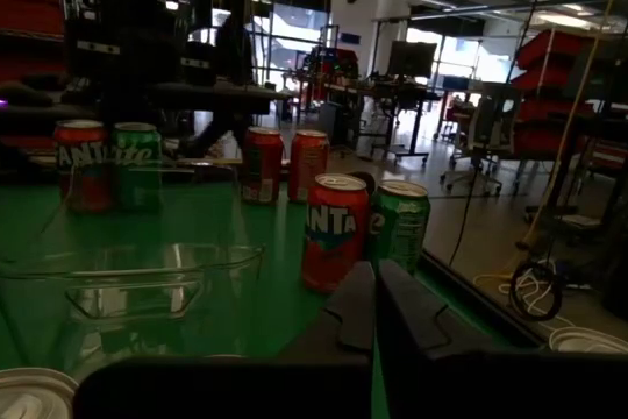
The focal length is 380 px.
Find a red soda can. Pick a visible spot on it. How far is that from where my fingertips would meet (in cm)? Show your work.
Where the fingertips would meet: at (363, 276), depth ≈ 10.9 cm
Red soda can: at (309, 147), depth ≈ 63.7 cm
Ahead = object depth - fingertip depth = 63.7 - 10.9 = 52.8 cm
Right of the fingertips ≈ -3.9 cm
Down from the fingertips ≈ -12.7 cm
Total distance = √(ahead² + right² + down²) = √(52.8² + (-3.9)² + (-12.7)²) = 54.4 cm
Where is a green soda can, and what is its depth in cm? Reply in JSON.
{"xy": [136, 151], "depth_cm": 51.4}
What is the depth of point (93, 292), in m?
0.234
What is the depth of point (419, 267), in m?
0.501
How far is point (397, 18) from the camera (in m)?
4.971
